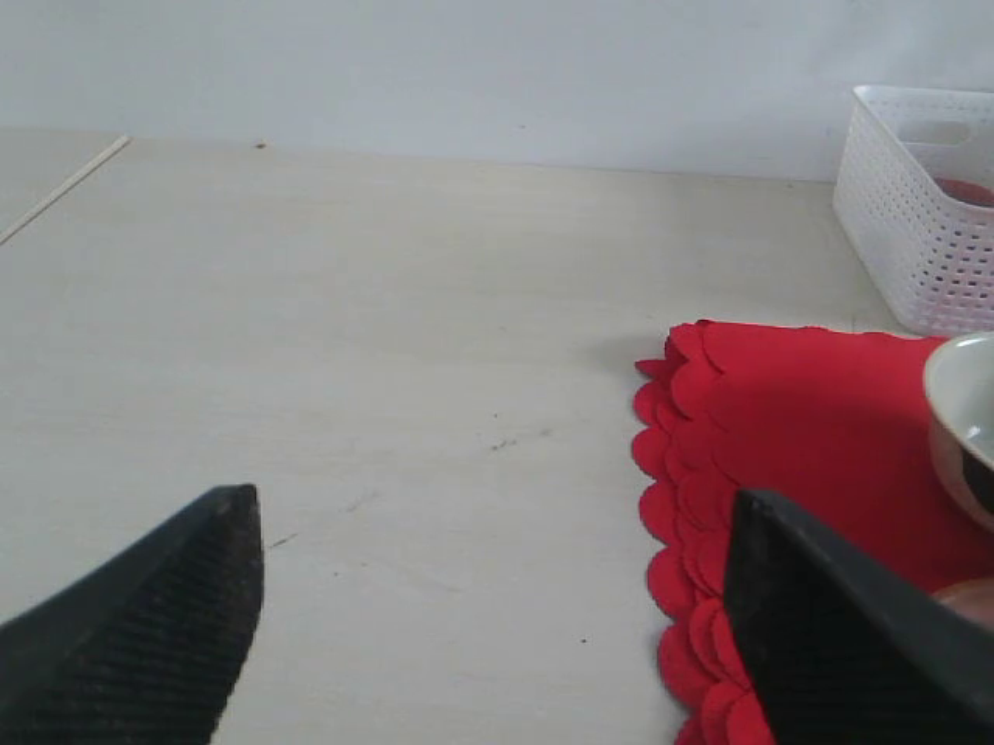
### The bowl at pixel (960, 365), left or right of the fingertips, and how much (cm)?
19.5 cm right

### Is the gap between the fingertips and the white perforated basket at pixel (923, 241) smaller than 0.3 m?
Nope

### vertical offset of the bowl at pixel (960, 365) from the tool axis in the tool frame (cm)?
5.4 cm down

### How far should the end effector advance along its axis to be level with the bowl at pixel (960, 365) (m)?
0.201 m

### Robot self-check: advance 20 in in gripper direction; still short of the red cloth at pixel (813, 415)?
Nope

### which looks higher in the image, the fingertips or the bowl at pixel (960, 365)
The bowl at pixel (960, 365)

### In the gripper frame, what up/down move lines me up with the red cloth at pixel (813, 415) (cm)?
8.4 cm down

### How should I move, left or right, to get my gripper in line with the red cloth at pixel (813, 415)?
Right

